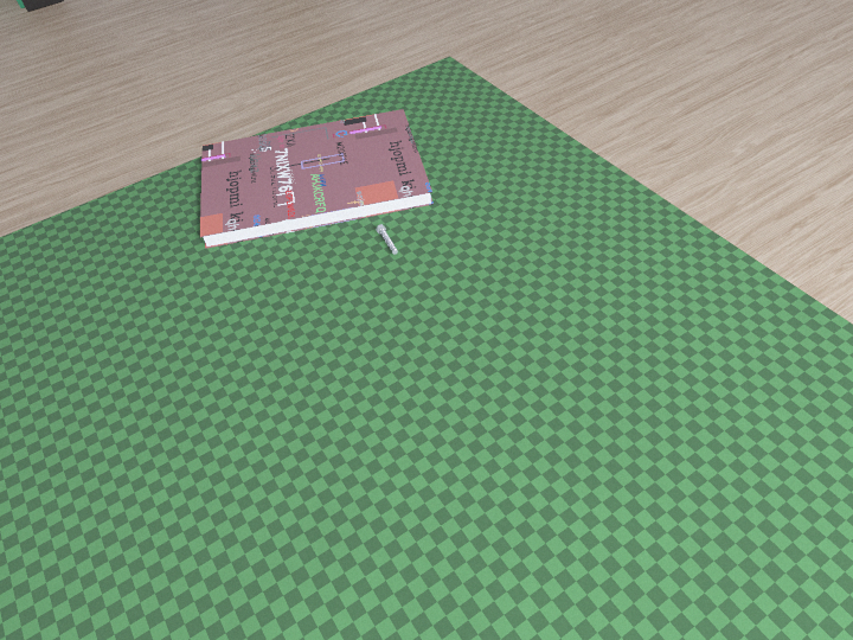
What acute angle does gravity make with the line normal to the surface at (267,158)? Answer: 0°
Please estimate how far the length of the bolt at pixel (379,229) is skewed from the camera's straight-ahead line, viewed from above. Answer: 19°
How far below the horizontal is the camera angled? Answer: 49°
